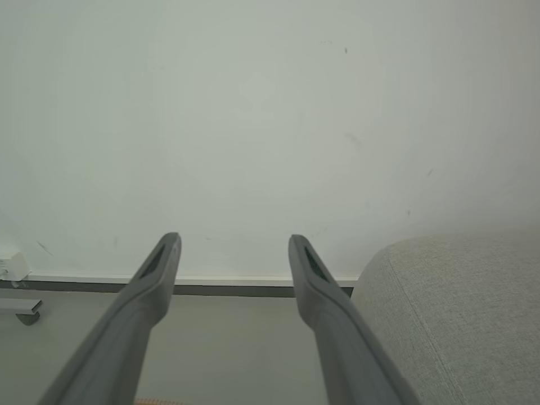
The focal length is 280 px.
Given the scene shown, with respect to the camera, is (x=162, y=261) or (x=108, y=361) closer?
(x=108, y=361)

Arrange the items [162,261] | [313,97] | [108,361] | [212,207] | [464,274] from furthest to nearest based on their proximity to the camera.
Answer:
[212,207] > [313,97] > [464,274] > [162,261] > [108,361]

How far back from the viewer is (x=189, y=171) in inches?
23.44

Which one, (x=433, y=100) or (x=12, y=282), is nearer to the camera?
(x=433, y=100)

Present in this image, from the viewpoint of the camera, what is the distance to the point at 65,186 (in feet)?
2.017

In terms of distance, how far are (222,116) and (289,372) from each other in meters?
0.530

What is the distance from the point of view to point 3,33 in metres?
0.469

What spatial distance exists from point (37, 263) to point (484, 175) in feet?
3.812

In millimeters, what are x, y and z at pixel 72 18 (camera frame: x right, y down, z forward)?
(-378, -357, 463)

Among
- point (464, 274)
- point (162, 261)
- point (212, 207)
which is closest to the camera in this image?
point (162, 261)

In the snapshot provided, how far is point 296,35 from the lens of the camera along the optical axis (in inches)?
19.04

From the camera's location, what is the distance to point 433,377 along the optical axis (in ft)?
0.818

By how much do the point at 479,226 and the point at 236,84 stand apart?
60.6 centimetres

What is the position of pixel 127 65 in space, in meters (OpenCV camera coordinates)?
(-0.281, -0.272, 0.502)

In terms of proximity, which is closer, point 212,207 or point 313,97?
point 313,97

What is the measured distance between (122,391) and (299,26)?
554 mm

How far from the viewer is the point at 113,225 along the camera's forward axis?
2.163 ft

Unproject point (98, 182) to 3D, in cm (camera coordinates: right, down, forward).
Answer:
(-41.6, -4.8, 61.0)

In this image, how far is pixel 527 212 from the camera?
61.9 centimetres

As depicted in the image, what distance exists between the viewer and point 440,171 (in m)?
0.588

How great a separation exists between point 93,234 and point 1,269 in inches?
13.07

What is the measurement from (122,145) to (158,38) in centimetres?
23.7

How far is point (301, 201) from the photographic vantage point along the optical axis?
0.622 m
